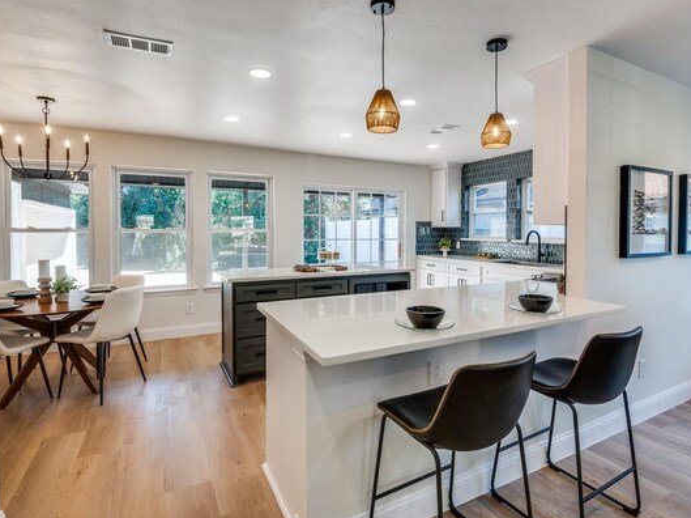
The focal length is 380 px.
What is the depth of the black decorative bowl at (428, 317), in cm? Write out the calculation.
Opposite edges: (406, 313), (445, 313)
Actual span ≈ 15.9 cm
Span in the image = 445 - 406 = 39 px
Depth = focal length × actual span / span in the image = 380 × 15.9 / 39 = 154.9 cm
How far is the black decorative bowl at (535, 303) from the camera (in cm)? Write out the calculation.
Opposite edges: (517, 298), (553, 302)
Actual span ≈ 17.7 cm
Span in the image = √((553 - 517)² + (302 - 298)²) = 36 px
Depth = focal length × actual span / span in the image = 380 × 17.7 / 36 = 186.8 cm
